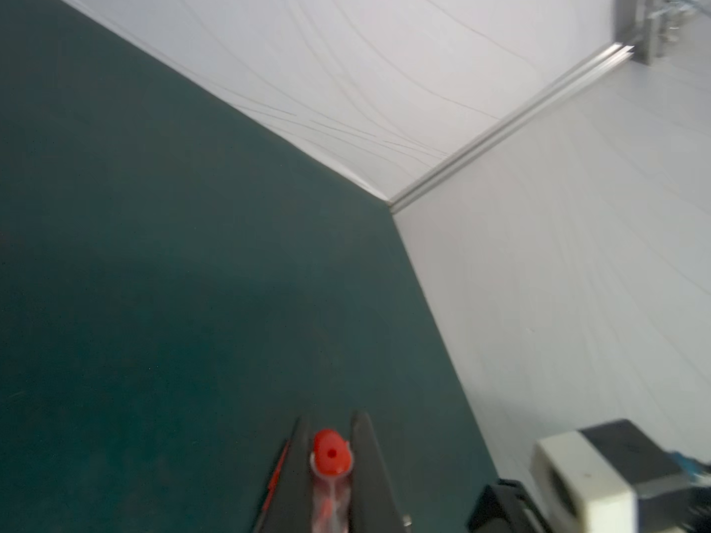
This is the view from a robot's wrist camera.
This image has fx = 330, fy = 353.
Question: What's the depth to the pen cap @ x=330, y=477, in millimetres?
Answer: 76 millimetres

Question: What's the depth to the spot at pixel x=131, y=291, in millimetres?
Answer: 247 millimetres

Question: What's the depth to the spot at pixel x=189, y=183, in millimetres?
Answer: 343 millimetres

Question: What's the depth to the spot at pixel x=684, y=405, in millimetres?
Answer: 554 millimetres

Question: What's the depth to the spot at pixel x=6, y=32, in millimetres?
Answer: 244 millimetres

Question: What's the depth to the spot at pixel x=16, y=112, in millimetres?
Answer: 227 millimetres

